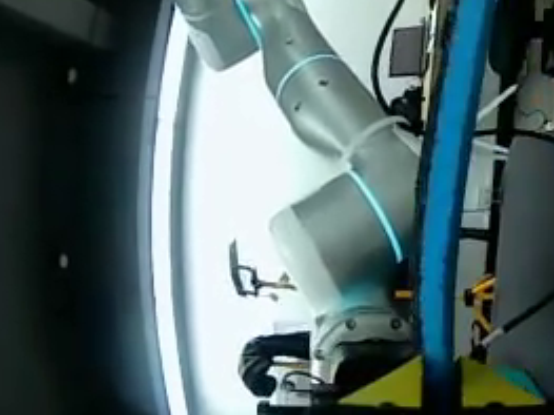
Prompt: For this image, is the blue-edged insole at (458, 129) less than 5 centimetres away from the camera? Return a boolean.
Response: False

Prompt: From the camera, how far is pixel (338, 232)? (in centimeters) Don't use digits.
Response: Thirty-seven centimetres

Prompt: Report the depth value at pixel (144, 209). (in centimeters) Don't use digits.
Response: Three hundred twenty-seven centimetres

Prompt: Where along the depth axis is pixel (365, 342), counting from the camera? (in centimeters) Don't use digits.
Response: Twenty-eight centimetres

